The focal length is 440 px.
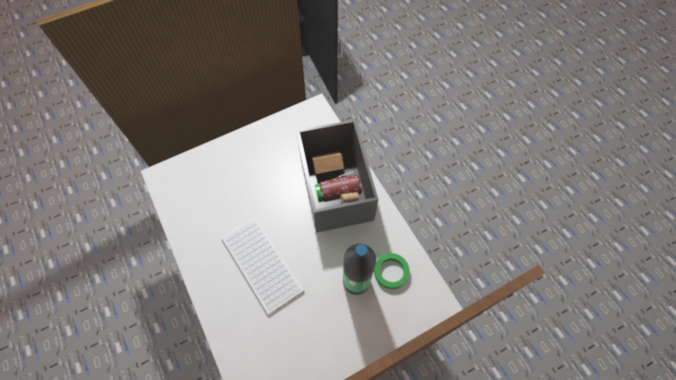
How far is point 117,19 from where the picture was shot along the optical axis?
4.166 feet

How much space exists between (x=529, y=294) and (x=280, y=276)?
1248 millimetres

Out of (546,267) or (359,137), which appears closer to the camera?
(359,137)

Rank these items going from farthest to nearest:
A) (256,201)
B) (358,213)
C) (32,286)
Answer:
(32,286), (256,201), (358,213)

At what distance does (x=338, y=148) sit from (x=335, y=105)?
37.41 inches

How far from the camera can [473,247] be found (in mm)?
2114

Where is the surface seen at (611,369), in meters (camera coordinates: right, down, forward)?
(1.163, 0.765, 1.877)

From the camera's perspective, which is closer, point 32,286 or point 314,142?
point 314,142

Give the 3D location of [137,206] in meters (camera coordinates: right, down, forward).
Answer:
(-0.998, 0.081, 2.200)

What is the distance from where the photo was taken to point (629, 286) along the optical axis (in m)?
2.034

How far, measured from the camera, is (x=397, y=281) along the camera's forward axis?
1.369 meters

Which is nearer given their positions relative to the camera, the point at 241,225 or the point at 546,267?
the point at 241,225

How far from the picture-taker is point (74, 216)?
7.131 ft

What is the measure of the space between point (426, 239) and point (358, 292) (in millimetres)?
874

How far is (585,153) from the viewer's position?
7.702ft

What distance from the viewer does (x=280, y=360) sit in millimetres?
1289

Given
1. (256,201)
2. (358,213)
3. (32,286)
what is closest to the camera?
(358,213)

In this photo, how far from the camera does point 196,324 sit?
195.1 centimetres

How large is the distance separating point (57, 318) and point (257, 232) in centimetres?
118.8

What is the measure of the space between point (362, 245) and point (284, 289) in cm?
37.3

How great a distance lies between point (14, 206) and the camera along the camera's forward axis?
2.197 meters

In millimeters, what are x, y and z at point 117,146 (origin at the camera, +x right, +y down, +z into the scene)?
(-1175, -231, 2352)

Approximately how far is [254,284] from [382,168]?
112.7cm
